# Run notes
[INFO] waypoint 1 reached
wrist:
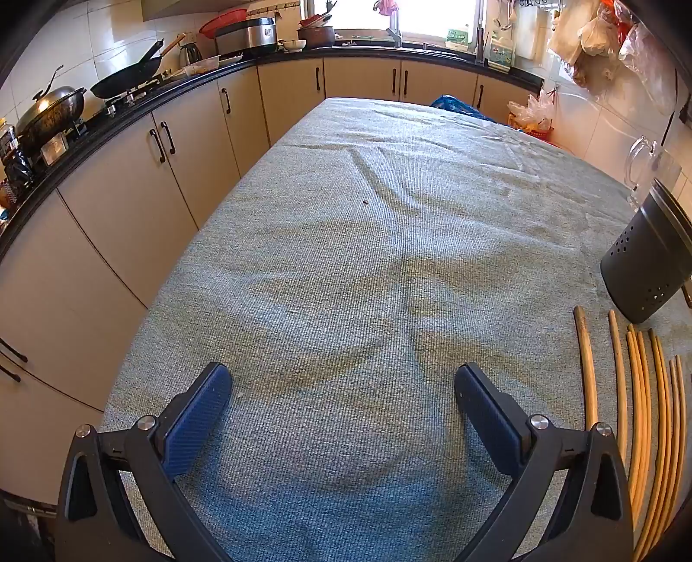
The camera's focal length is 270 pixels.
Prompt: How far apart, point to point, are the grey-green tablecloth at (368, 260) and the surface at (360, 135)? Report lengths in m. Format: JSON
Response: {"result_m": 0.20}

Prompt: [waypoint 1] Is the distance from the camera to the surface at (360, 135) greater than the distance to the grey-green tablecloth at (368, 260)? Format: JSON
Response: {"result": true}

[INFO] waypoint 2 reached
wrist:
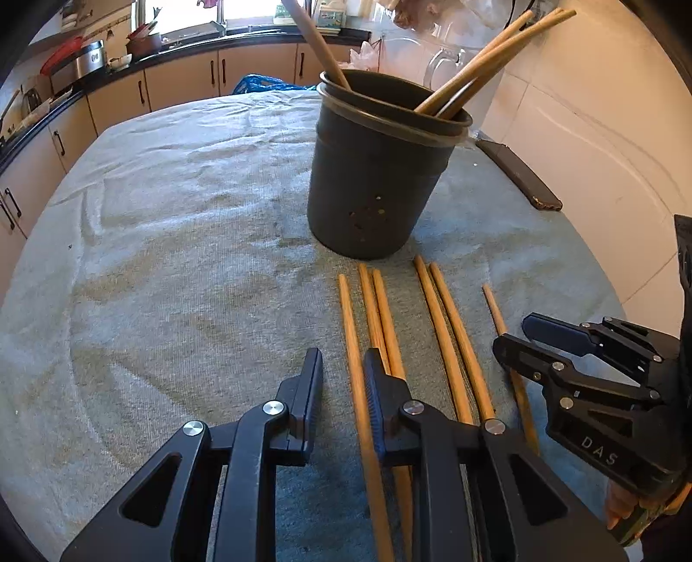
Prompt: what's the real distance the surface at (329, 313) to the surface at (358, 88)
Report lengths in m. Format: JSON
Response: {"result_m": 0.14}

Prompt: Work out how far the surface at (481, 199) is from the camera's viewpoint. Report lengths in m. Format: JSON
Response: {"result_m": 0.24}

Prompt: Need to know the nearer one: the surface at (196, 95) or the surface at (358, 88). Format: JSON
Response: {"result": "surface at (358, 88)"}

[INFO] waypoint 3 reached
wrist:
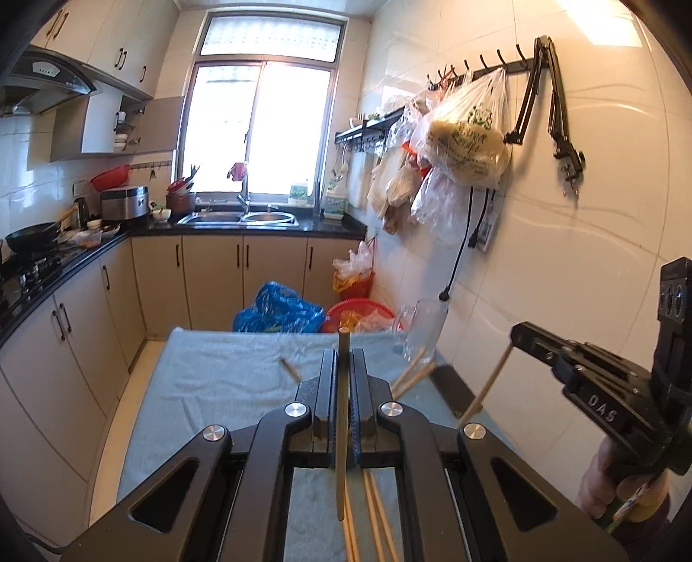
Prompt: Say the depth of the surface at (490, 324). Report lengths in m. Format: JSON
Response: {"result_m": 0.67}

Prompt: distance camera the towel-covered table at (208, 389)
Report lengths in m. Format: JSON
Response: {"result_m": 0.45}

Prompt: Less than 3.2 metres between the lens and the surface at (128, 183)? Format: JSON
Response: {"result": true}

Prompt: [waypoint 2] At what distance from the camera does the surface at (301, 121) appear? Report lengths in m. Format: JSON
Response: {"result_m": 0.28}

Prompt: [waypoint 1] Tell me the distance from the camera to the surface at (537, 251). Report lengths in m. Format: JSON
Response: {"result_m": 0.16}

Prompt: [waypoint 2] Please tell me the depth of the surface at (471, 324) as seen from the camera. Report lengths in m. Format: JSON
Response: {"result_m": 0.16}

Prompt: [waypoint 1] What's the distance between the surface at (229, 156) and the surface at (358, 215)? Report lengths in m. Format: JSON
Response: {"result_m": 1.16}

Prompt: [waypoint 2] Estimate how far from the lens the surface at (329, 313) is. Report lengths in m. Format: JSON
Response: {"result_m": 0.15}

